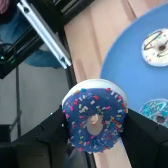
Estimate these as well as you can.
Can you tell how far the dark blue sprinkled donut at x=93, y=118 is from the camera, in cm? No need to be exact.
Close to 9 cm.
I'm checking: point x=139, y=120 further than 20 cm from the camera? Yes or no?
No
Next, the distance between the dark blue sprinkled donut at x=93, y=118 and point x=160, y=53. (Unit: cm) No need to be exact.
approx 15 cm
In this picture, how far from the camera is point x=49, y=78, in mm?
It's 1546 mm away.
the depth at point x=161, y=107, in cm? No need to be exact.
Approximately 18 cm.
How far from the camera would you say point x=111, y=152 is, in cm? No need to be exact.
Looks like 22 cm.
